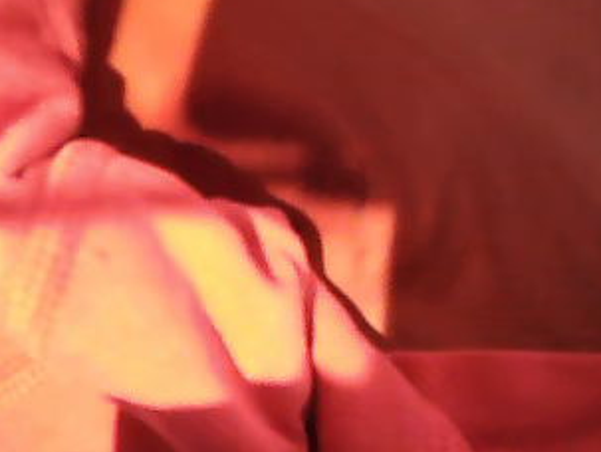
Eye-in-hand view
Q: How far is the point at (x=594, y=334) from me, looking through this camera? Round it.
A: 12 cm or so.
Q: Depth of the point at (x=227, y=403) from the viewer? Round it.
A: About 11 cm.
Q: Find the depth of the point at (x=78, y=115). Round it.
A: Looks like 13 cm.
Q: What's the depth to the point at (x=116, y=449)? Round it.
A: Looks like 11 cm.
